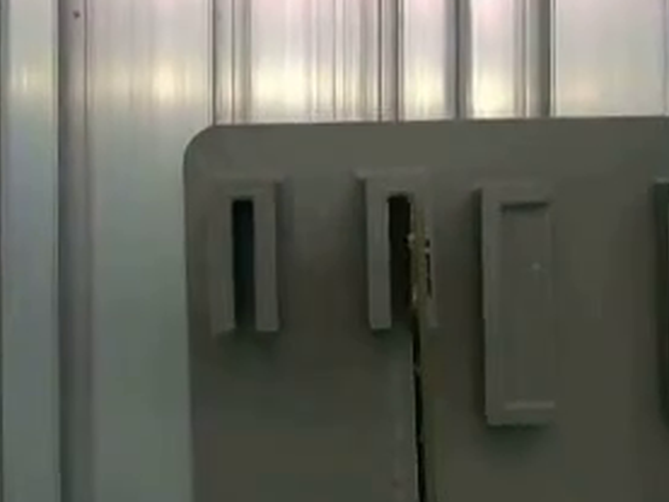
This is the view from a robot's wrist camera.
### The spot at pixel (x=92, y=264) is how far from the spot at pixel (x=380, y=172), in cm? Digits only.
7.9

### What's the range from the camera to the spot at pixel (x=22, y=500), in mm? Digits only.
250

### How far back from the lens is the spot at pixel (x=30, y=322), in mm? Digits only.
249

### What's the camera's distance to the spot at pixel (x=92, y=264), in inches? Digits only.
9.8

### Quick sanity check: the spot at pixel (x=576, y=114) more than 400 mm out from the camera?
No

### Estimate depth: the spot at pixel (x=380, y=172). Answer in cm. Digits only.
22.9

